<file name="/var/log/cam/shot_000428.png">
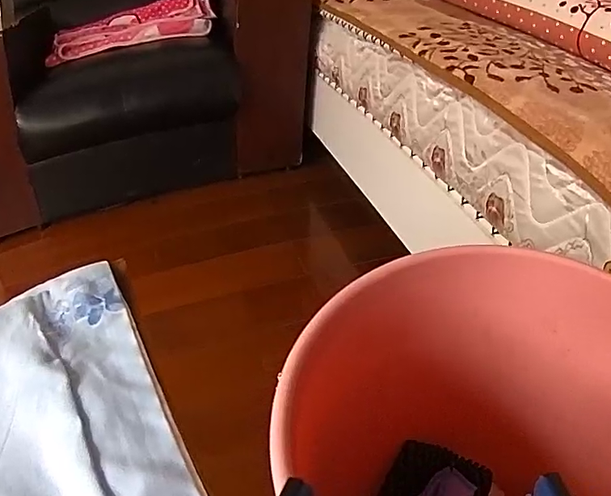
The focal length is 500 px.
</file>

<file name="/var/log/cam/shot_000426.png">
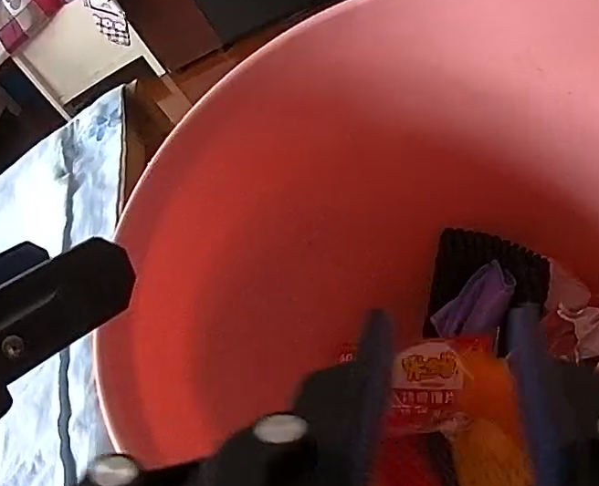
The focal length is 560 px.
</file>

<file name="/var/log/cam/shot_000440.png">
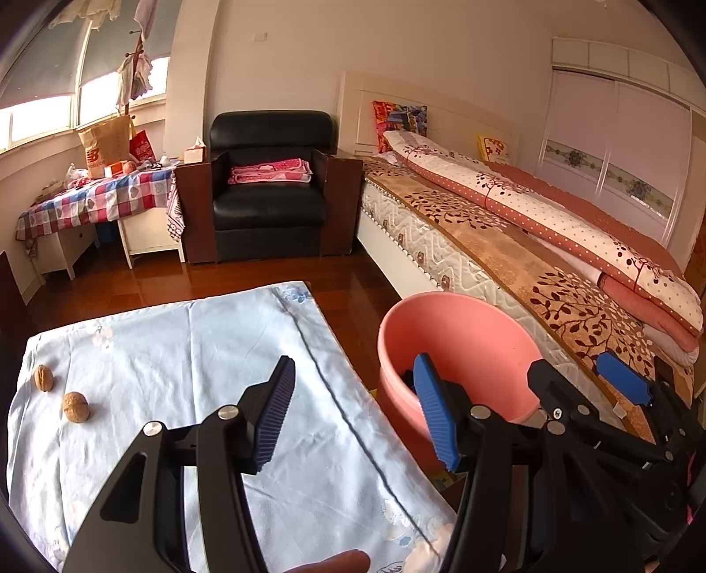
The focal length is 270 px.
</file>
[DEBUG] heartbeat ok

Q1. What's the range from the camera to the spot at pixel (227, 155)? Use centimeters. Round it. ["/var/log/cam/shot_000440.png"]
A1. 130

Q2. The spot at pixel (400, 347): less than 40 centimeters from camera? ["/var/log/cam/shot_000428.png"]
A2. yes

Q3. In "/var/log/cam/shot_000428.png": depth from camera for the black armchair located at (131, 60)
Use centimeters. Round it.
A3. 113

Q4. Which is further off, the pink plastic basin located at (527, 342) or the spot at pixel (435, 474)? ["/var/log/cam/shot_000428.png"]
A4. spot at pixel (435, 474)

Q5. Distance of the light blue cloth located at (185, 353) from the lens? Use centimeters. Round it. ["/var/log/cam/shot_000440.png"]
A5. 28

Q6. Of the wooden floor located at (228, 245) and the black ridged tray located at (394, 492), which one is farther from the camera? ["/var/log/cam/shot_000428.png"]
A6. wooden floor

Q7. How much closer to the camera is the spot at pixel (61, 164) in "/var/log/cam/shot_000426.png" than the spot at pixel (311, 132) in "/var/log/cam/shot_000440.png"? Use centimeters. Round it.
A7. 118

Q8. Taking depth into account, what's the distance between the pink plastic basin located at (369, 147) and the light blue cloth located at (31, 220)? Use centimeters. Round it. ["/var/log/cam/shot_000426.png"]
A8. 22

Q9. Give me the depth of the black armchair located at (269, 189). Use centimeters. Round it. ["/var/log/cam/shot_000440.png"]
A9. 124

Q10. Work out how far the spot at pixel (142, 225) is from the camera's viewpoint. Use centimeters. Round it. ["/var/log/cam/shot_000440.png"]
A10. 108

